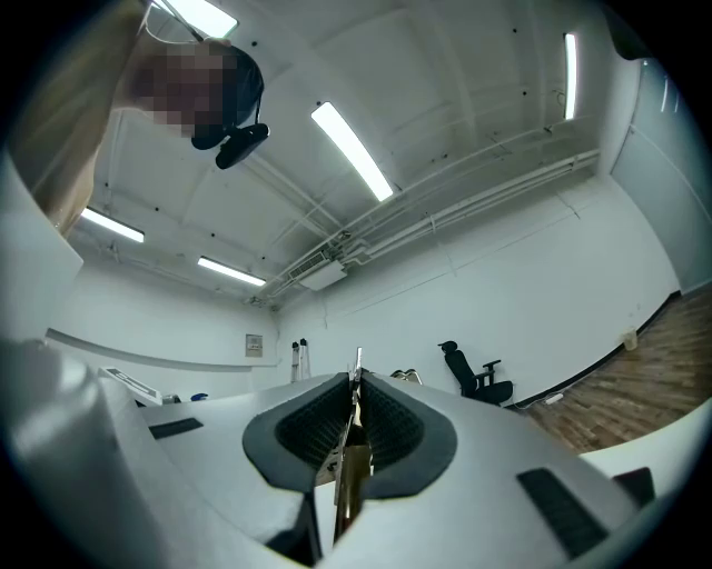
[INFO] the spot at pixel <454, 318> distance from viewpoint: 215.3 cm
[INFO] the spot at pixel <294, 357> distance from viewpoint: 334.7 cm
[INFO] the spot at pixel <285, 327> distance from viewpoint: 399.7 cm
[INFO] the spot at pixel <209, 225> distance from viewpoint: 207.1 cm
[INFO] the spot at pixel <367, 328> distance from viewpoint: 282.9 cm
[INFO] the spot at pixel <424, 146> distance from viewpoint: 200.0 cm
